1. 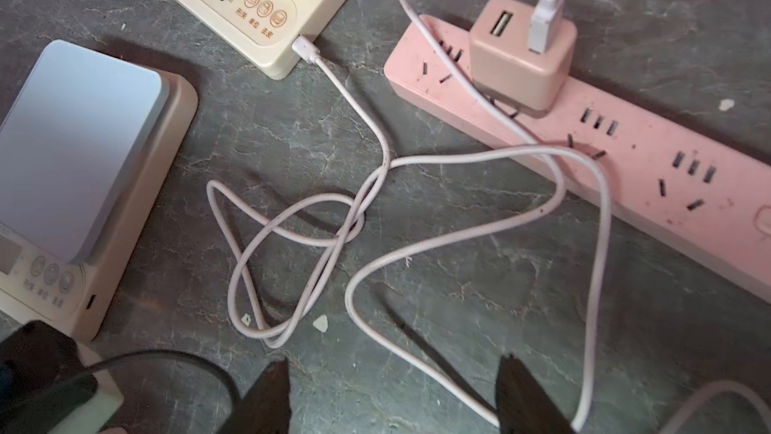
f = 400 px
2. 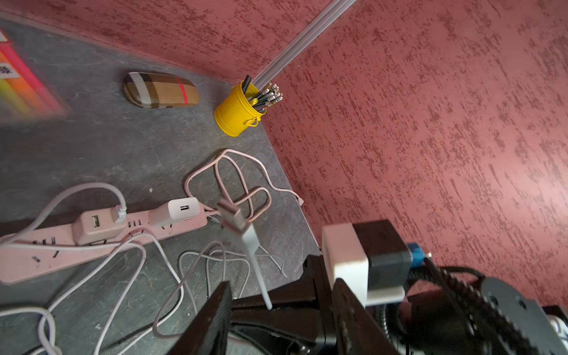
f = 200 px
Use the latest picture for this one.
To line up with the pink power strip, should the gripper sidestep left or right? Left.
